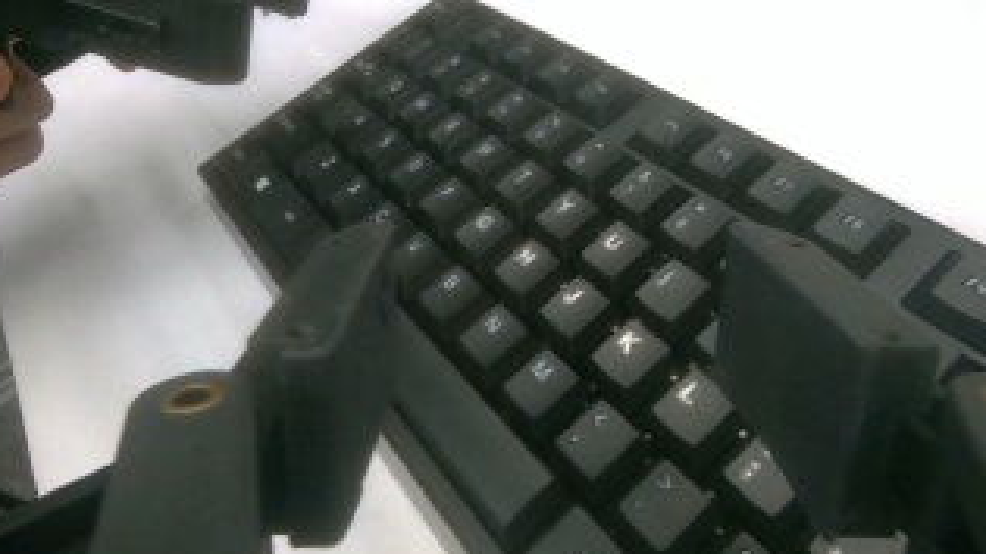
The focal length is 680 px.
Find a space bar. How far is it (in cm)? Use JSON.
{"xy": [496, 471], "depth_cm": 14.7}
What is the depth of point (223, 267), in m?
0.241
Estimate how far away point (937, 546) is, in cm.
6.4
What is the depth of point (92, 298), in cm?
24.8
